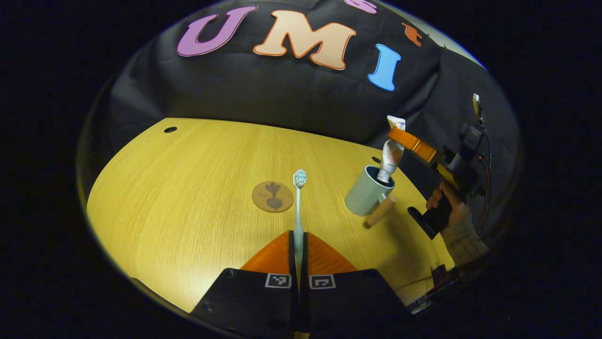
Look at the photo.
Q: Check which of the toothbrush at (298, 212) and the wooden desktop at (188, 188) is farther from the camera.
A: Looks like the wooden desktop.
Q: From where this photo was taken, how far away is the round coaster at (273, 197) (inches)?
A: It's 11.5 in away.
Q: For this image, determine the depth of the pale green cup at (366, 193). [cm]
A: That's 27.5 cm.
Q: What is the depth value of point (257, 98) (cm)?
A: Depth: 47.8 cm.
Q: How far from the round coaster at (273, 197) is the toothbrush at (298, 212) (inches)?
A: They're about 5.6 in apart.
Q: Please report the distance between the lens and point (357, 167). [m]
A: 0.500 m.
